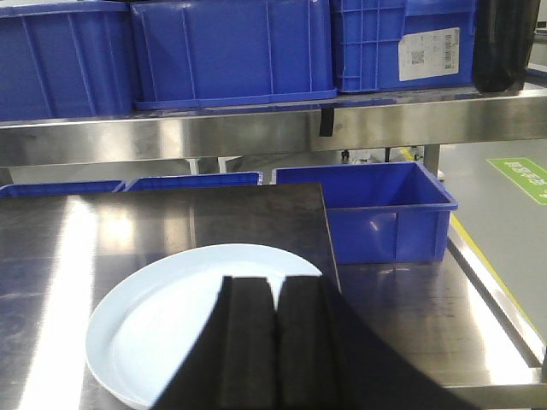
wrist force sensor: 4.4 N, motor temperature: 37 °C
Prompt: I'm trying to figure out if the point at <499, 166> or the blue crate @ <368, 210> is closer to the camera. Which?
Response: the blue crate @ <368, 210>

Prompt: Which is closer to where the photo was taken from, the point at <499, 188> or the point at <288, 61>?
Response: That would be the point at <288, 61>.

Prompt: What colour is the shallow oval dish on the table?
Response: White

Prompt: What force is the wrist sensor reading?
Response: 4.4 N

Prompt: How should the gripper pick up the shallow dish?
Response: Pinch it gently by the rim and keep it level as you lift.

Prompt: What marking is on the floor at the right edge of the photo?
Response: A green patch with pale markings

